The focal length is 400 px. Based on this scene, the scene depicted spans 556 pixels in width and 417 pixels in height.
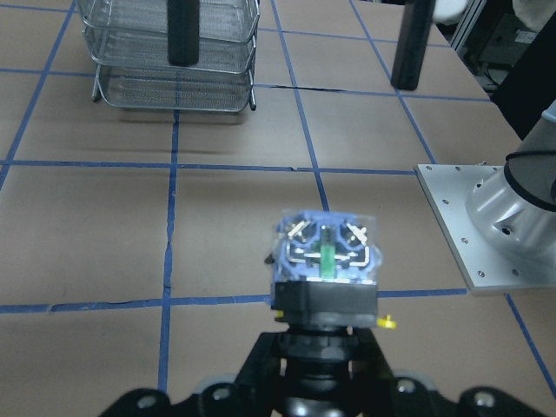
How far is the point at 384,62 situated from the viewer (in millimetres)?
970

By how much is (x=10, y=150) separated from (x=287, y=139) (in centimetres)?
44.7

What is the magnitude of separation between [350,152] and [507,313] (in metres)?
0.364

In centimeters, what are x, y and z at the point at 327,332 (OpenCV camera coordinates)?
(1.6, 4.3, 14.0)

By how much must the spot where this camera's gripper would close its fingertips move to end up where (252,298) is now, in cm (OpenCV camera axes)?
(-4.9, 5.9, 37.3)

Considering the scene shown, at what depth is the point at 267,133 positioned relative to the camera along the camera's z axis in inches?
29.24

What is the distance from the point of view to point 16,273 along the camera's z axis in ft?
1.645

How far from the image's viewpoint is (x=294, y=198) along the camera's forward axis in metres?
0.654

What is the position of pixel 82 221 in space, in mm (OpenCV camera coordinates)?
(-277, 15, 563)

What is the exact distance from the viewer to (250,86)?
29.37 inches

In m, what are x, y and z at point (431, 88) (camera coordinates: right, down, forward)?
(0.349, -0.282, 0.933)

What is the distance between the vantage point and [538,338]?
1.857ft

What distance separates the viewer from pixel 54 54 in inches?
30.86

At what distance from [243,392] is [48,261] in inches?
19.60

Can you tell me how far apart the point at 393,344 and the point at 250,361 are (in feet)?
1.450

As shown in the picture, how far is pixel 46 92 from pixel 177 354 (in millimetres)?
537

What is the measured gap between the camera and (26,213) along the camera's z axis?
0.556 meters

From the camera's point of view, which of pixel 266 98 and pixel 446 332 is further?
pixel 266 98

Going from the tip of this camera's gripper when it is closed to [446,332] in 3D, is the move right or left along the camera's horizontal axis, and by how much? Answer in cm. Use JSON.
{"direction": "right", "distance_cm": 21.3}

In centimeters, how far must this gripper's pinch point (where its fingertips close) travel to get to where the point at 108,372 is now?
37.4

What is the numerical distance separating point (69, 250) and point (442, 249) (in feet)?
1.793

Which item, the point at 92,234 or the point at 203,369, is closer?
the point at 203,369

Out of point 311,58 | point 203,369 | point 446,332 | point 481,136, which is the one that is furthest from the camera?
point 311,58

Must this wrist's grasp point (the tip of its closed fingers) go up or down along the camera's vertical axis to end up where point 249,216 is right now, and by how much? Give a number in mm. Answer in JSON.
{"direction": "up", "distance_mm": 47}

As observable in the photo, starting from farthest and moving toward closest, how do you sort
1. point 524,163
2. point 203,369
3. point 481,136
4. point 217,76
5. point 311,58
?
point 311,58 → point 481,136 → point 217,76 → point 524,163 → point 203,369

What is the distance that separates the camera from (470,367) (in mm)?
523
